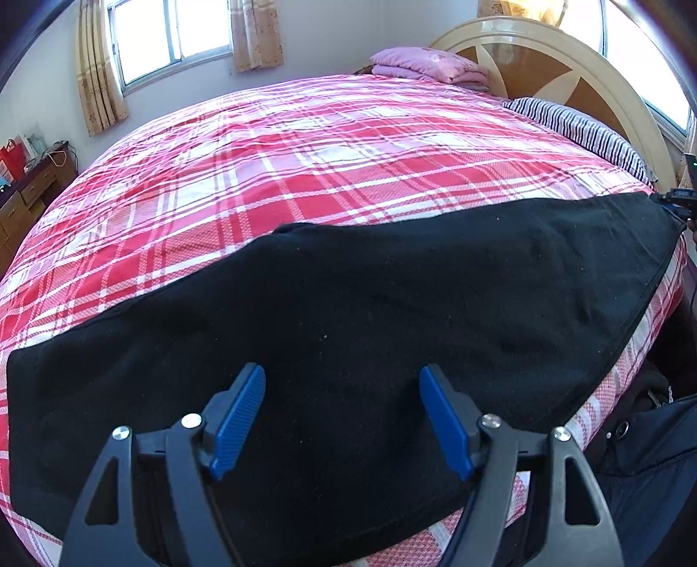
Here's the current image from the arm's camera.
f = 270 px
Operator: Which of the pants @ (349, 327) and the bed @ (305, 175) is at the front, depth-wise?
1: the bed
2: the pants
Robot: 2
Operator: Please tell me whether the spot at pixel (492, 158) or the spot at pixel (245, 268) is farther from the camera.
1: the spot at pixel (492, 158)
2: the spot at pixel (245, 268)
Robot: 1
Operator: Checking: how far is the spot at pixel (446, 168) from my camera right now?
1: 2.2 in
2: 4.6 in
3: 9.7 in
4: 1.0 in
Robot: 3
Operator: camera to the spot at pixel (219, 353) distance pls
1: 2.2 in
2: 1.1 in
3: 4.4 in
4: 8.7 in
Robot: 3
